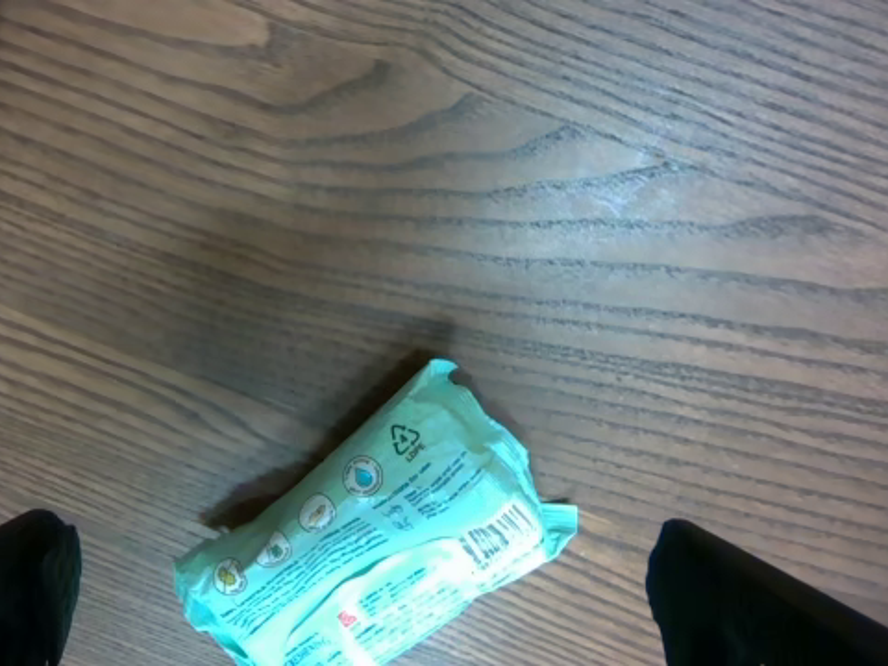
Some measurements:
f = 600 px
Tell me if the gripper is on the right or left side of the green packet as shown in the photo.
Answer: Left.
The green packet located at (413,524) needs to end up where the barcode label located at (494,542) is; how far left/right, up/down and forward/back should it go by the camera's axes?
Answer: Right by 2.7 centimeters, down by 0.7 centimeters, forward by 0.4 centimeters.
